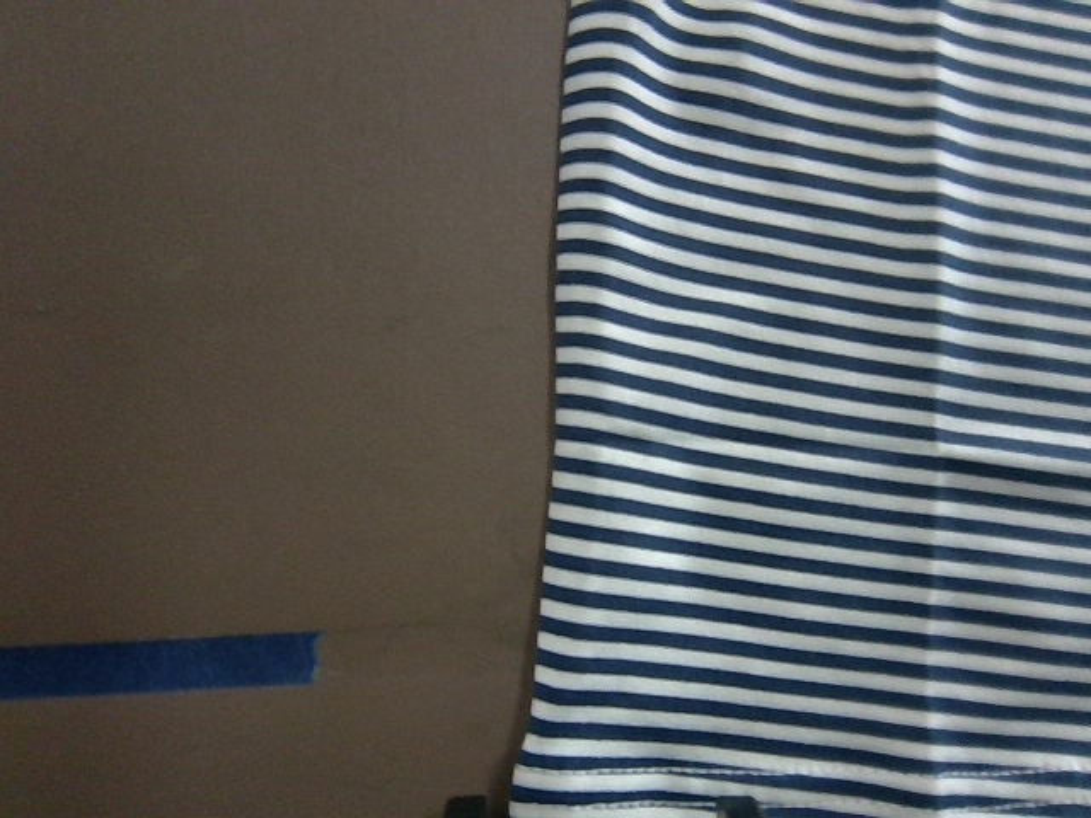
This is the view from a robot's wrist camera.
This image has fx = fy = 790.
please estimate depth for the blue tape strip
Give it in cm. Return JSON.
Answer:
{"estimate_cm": 15.7}
